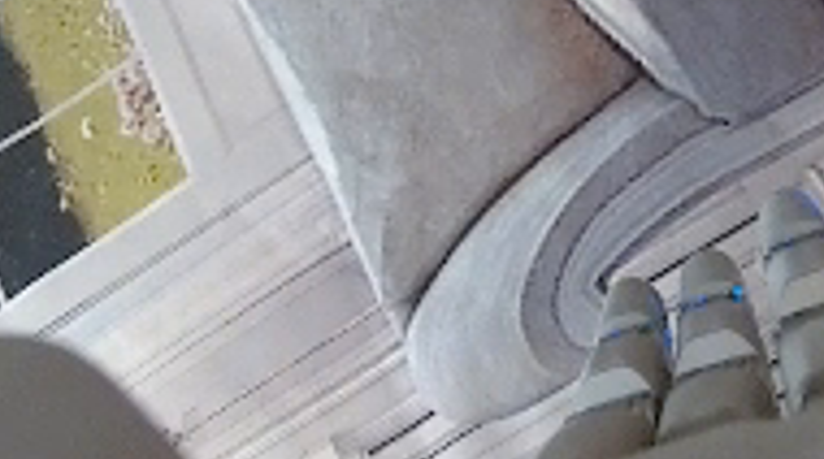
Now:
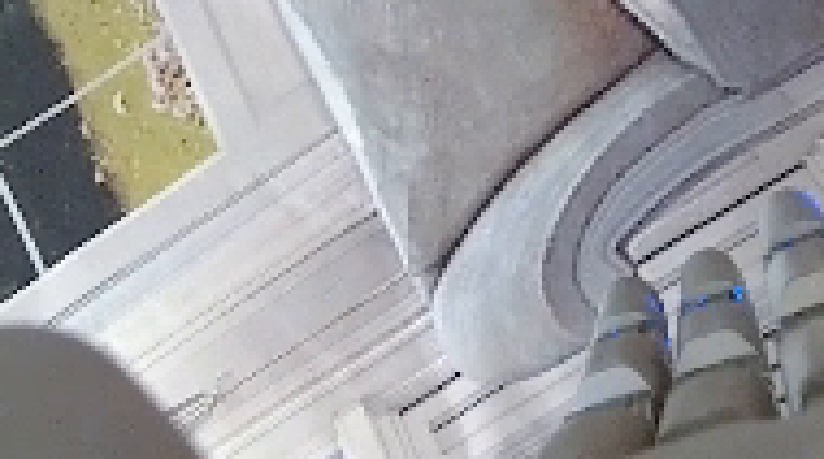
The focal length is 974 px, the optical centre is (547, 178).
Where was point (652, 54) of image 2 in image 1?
[636, 82]
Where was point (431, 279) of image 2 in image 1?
[405, 312]
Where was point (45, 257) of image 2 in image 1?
[6, 287]
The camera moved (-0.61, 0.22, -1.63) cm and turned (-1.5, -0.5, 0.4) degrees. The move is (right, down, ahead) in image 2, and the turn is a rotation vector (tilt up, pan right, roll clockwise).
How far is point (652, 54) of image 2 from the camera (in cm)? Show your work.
In image 1: (636, 82)
Lens distortion: small, but non-square pixels can throw off triangulation
Depth ≈ 50.2 cm
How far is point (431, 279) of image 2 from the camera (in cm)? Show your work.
In image 1: (405, 312)
Lens distortion: small, but non-square pixels can throw off triangulation
Depth ≈ 50.8 cm
